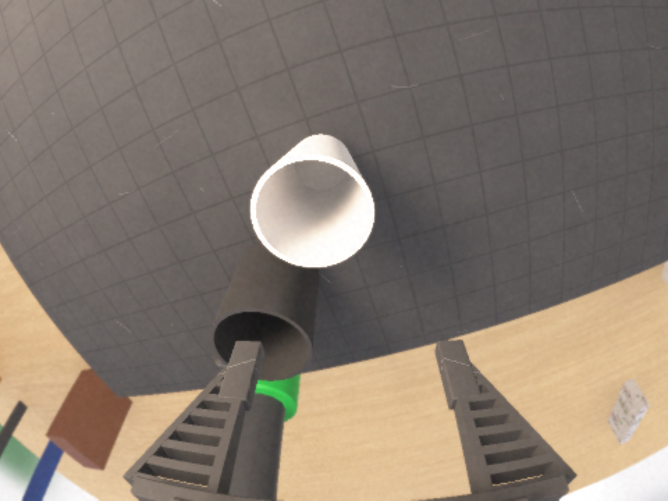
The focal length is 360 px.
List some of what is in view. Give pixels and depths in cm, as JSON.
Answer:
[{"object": "cup", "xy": [313, 205], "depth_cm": 26.7}, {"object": "mug", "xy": [276, 297], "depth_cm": 24.8}]

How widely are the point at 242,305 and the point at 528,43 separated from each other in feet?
0.971

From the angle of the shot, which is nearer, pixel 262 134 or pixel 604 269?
pixel 262 134

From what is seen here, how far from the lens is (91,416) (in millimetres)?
1411

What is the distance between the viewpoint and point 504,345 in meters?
1.435

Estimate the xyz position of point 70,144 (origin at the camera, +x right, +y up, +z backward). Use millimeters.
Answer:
(-254, 102, -268)

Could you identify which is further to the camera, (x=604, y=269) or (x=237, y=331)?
(x=604, y=269)

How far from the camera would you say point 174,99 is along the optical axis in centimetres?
25.3

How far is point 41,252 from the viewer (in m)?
0.331

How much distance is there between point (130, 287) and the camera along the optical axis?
35.1 centimetres

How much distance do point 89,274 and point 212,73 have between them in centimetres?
26.9

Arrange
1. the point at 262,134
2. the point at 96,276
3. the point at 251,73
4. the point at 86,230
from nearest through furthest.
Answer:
the point at 251,73, the point at 262,134, the point at 86,230, the point at 96,276

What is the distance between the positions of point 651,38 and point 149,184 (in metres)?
0.495

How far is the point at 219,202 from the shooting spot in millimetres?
299

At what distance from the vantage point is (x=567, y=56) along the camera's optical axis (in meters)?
0.222

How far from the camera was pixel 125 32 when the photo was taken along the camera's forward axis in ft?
0.724

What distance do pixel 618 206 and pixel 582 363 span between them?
174.9cm

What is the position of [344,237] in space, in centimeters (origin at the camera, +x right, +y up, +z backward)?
(0.6, 0.8, -22.2)
